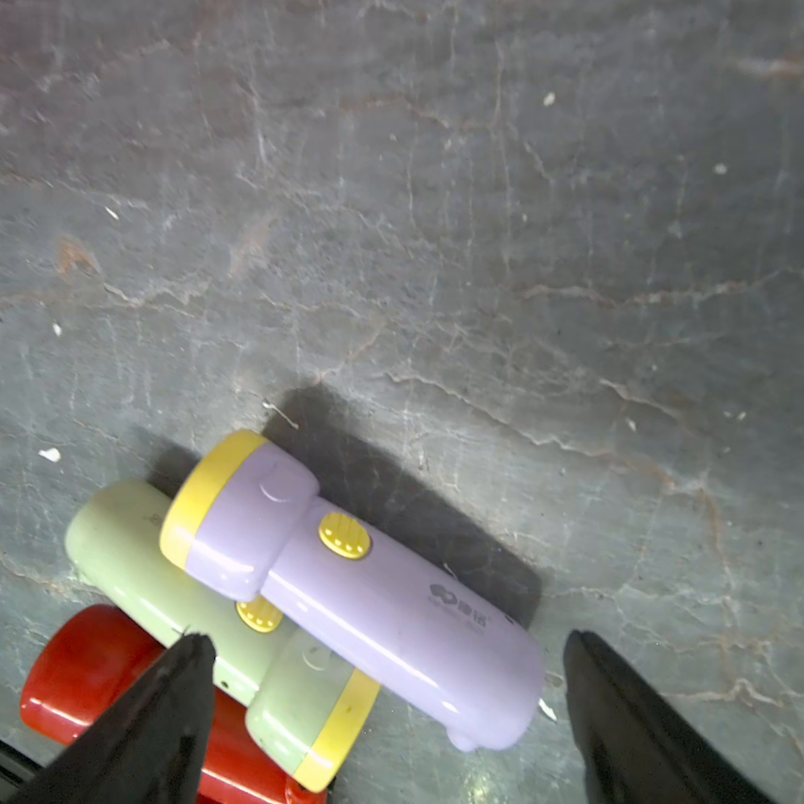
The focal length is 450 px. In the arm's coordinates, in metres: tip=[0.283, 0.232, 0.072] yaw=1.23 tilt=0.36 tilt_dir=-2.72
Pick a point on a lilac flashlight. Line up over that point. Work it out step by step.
Lilac flashlight: pixel (359, 579)
Where the gripper would land: (440, 516)
Offset right in the image ≈ -0.019 m
Offset up in the image ≈ -0.007 m
Image right, in the arm's axes = (cos(yaw), sin(yaw)) = (cos(1.23), sin(1.23)) = (0.334, 0.942)
Image up, in the arm's axes = (-sin(yaw), cos(yaw)) = (-0.942, 0.334)
Move = offset right * image right + offset up * image up = -0.019 * (0.334, 0.942) + (-0.007) * (-0.942, 0.334) = (0.000, -0.020) m
Goal = tip + move = (0.283, 0.232) + (0.000, -0.020) = (0.283, 0.212) m
Length of the move = sqrt(0.000^2 + (-0.020)^2) = 0.02000 m
Lined up before the move (within 0.02 m)? 0.02000 >= 0.02, so no
